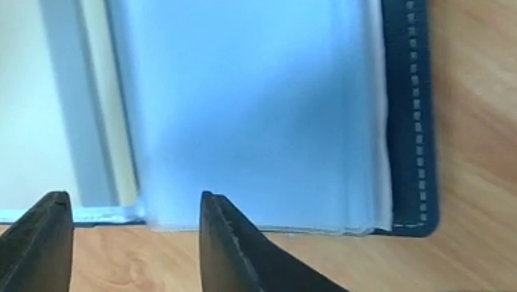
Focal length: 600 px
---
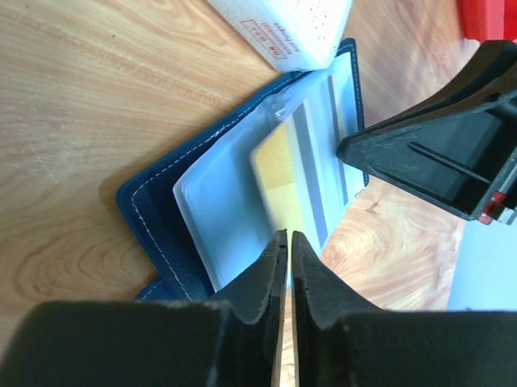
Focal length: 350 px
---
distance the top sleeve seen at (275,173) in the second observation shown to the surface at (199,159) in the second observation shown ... 35 mm
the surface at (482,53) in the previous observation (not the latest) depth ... 152 mm
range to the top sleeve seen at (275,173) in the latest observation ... 152 mm
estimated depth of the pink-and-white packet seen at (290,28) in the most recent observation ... 127 mm
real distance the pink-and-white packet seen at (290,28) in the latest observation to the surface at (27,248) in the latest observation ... 109 mm
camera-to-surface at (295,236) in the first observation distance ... 179 mm
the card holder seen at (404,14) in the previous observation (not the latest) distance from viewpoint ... 146 mm
